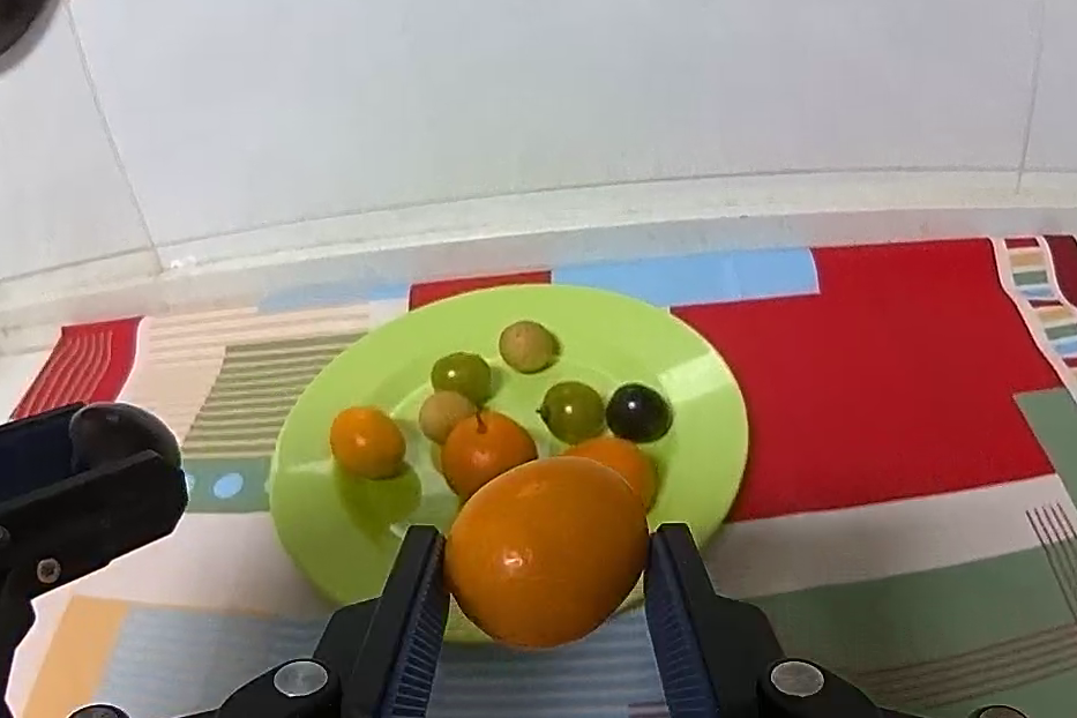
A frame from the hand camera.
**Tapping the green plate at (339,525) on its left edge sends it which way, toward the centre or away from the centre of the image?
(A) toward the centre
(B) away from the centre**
A

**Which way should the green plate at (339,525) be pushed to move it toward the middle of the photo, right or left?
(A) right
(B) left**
A

